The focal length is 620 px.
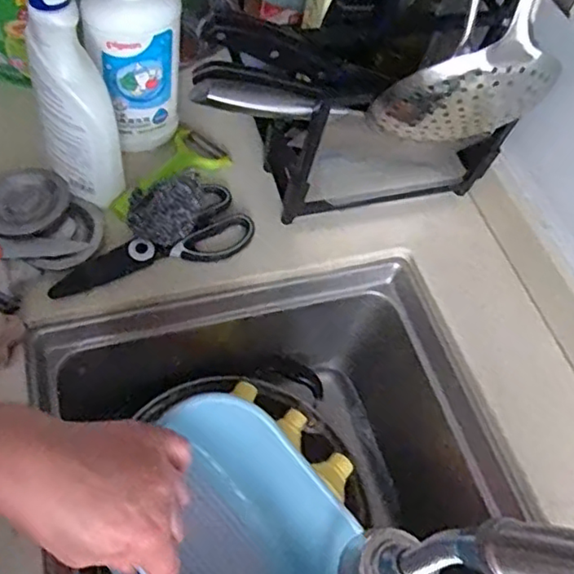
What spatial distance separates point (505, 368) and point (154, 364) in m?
0.341

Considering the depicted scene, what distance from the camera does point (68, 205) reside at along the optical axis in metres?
0.568

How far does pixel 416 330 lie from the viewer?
649mm

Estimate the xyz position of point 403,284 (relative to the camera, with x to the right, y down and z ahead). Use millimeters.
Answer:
(117, -4, 657)

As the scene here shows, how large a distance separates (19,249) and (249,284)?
22.1 cm

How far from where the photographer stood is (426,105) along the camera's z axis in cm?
48.6

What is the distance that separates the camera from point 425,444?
742 millimetres

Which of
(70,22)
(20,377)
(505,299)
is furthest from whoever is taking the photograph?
(505,299)

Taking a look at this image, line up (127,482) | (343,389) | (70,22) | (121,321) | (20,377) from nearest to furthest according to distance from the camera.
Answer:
(127,482), (70,22), (20,377), (121,321), (343,389)

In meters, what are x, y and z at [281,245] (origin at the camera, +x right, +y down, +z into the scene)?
(-0.007, -0.042, 0.624)

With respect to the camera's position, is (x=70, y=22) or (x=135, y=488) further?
(x=70, y=22)

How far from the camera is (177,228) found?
559 millimetres

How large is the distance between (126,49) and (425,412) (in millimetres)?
517

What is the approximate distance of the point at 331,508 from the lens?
49.0 cm

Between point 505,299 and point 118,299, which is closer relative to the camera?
point 118,299

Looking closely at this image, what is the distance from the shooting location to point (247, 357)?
691mm

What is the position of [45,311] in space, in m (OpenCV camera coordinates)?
(-0.218, 0.023, 0.536)

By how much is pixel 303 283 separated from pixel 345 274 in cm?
4.5

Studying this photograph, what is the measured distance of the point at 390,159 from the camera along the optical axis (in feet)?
2.169

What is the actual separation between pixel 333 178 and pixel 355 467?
0.991ft

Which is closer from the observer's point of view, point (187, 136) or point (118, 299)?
point (118, 299)

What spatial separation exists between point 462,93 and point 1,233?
0.418 meters

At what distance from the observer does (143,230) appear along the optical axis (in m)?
0.548
